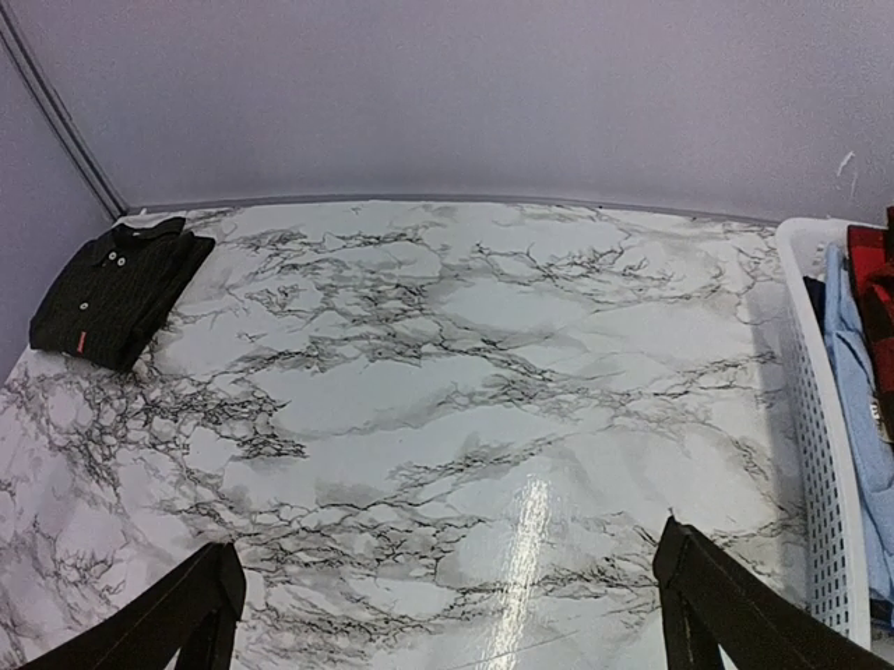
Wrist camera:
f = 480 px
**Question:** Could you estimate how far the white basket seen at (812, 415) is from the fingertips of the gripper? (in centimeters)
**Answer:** The distance separating the white basket from the fingertips is 29.8 cm.

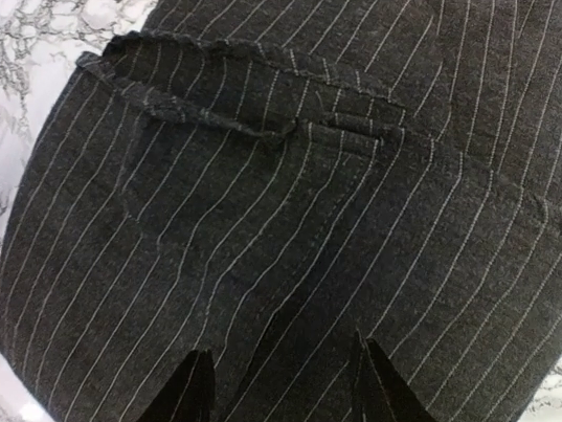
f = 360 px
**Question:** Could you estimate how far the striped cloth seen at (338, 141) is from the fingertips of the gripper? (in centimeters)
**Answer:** The distance separating the striped cloth seen at (338, 141) from the fingertips is 8.3 cm.

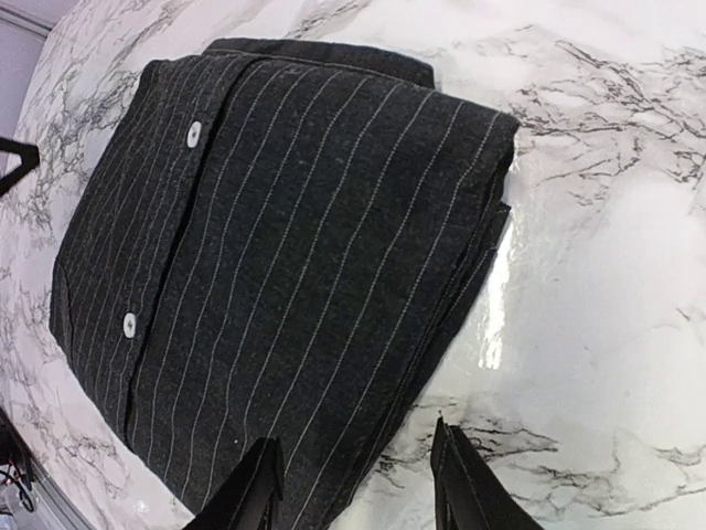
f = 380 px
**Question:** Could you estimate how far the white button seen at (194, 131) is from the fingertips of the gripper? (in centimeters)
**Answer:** The distance separating the white button seen at (194, 131) from the fingertips is 13.5 cm.

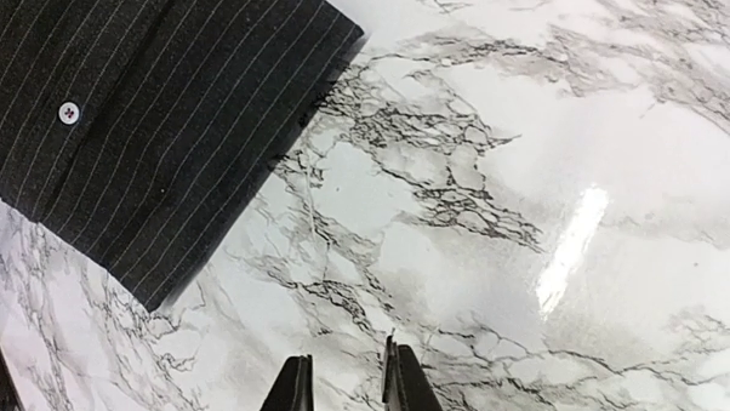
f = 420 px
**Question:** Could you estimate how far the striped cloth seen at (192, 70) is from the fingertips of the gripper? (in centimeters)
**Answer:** The distance separating the striped cloth from the fingertips is 17.3 cm.

